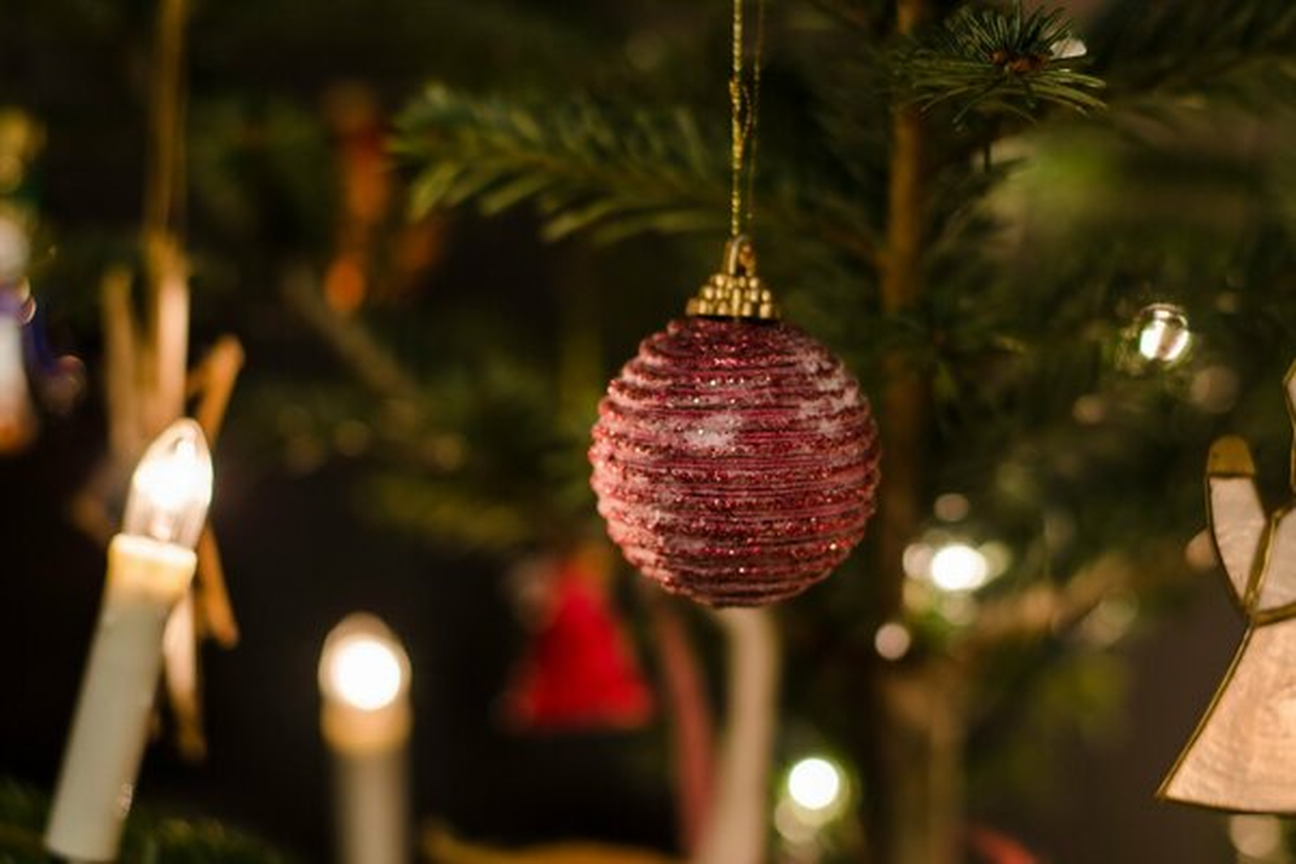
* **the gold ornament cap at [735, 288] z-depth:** 45.1 cm
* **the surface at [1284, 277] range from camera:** 49.9 cm
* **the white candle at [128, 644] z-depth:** 45.8 cm
